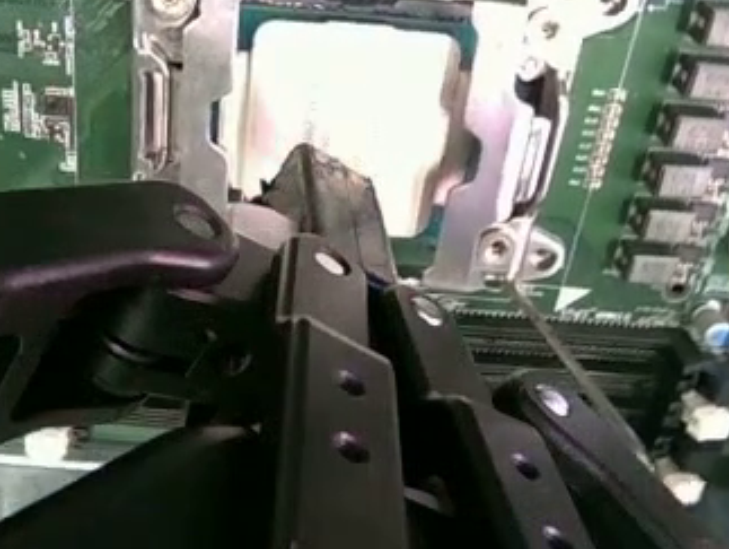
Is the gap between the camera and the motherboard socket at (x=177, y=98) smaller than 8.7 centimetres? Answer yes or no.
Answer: no
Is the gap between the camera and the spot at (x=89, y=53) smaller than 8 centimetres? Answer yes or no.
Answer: no
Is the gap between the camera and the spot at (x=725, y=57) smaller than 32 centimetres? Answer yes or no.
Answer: yes
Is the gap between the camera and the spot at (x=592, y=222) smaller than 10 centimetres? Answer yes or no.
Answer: no
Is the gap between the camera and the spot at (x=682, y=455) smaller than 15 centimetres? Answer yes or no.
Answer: no
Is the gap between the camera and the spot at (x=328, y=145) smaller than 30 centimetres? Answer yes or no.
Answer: yes
